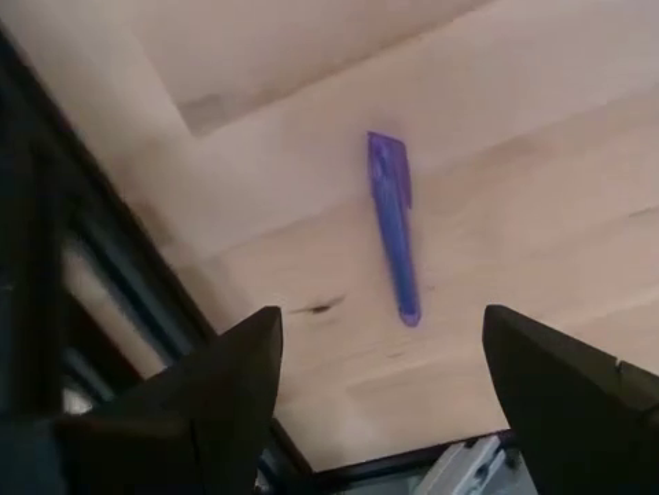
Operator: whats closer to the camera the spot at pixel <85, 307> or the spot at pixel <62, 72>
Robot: The spot at pixel <62, 72> sits closer.
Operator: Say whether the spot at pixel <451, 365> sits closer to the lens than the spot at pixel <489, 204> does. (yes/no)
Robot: no
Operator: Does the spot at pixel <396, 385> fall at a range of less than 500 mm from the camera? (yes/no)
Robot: yes
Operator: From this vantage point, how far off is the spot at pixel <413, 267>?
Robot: I'd say 201 mm.
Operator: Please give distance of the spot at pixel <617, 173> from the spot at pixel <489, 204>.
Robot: Around 50 mm, point to point.
